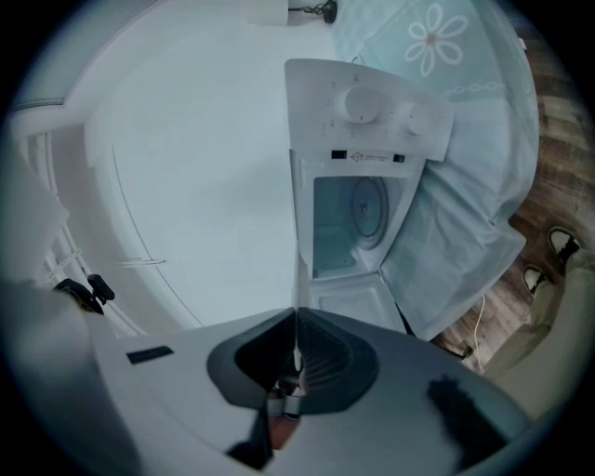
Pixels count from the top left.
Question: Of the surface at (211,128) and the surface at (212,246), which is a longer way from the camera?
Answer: The surface at (212,246)

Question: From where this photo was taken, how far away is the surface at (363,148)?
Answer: 15.0cm

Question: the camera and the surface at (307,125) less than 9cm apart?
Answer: Nope

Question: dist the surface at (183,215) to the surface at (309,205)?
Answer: 83.1cm

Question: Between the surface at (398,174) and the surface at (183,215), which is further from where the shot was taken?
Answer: The surface at (183,215)

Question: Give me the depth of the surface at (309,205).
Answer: 22.5cm

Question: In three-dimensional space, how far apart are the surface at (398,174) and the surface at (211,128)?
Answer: 77.4cm

